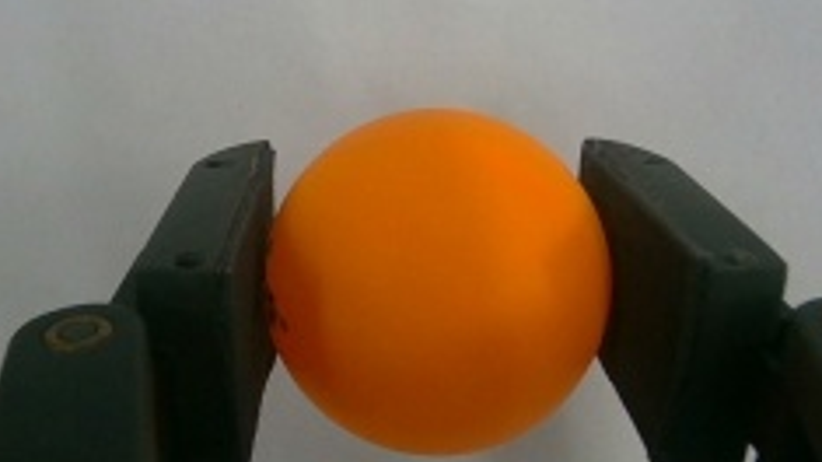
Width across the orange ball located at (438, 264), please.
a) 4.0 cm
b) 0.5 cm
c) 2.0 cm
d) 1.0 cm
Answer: a) 4.0 cm
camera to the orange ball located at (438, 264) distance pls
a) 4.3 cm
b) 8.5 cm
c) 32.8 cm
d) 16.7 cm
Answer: b) 8.5 cm
